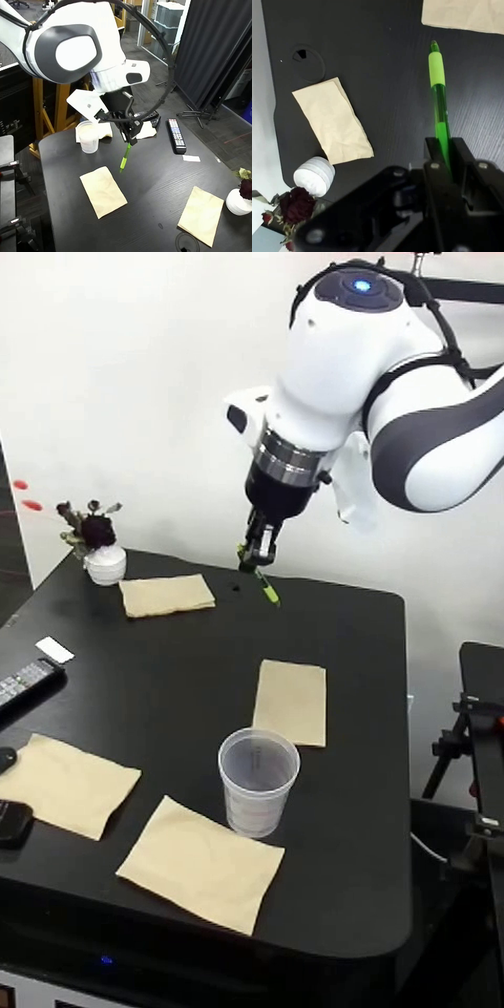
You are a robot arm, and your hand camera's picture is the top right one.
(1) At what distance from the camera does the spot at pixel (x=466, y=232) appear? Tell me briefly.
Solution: Measured from the camera, the spot at pixel (x=466, y=232) is 2.9 inches away.
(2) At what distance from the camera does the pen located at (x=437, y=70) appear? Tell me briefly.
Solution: Measured from the camera, the pen located at (x=437, y=70) is 7.2 inches away.
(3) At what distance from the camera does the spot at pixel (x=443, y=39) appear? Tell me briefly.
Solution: Measured from the camera, the spot at pixel (x=443, y=39) is 13.6 inches away.
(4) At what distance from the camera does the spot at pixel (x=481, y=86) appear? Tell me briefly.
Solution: Measured from the camera, the spot at pixel (x=481, y=86) is 14.2 inches away.
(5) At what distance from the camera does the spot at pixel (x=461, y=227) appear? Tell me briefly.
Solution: Measured from the camera, the spot at pixel (x=461, y=227) is 3.0 inches away.
